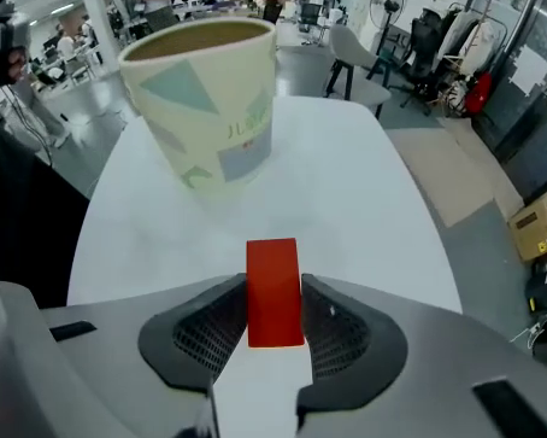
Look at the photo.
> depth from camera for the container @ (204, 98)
About 13 centimeters.
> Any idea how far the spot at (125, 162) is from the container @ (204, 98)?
About 28 centimeters.
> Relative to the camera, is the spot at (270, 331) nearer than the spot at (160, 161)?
Yes.
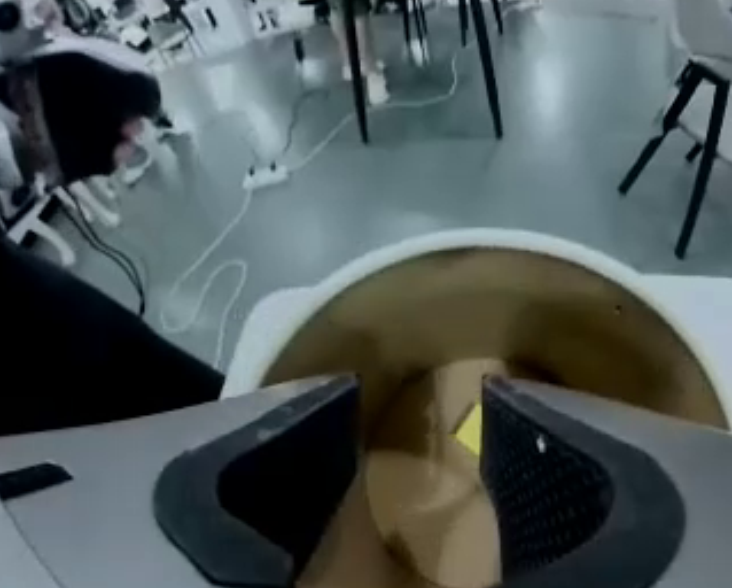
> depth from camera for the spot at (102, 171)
About 18 centimeters.
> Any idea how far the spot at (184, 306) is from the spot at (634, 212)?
About 187 centimeters.
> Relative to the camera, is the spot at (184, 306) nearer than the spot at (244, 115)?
Yes.
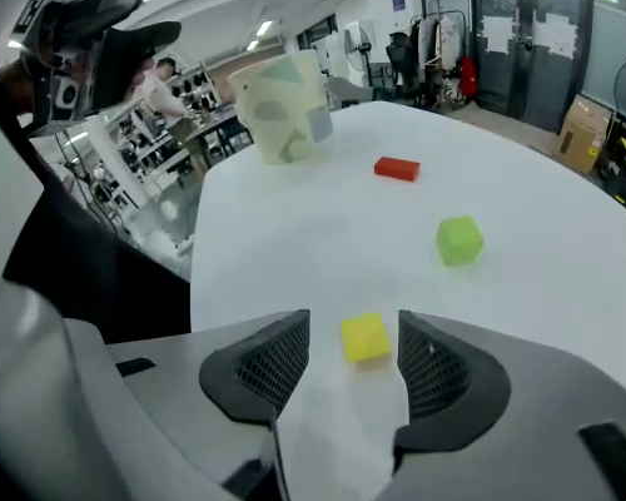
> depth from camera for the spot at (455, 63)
About 140 centimeters.
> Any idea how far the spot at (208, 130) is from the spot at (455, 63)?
About 331 centimeters.
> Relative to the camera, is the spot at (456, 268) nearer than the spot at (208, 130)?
Yes.
